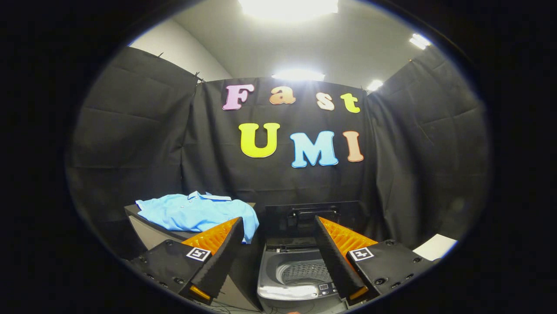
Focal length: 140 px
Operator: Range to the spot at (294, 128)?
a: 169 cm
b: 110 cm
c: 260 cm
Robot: b
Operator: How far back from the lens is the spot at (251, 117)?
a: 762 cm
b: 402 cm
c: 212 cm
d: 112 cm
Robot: d
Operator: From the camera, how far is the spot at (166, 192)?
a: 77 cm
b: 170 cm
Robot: a
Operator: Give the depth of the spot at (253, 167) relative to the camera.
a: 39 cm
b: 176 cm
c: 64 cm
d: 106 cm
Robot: d
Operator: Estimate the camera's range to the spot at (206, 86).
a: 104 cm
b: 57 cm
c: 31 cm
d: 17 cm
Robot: a
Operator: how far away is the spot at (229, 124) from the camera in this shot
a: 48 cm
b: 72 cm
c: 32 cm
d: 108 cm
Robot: d
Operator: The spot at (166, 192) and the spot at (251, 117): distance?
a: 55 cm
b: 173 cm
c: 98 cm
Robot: c
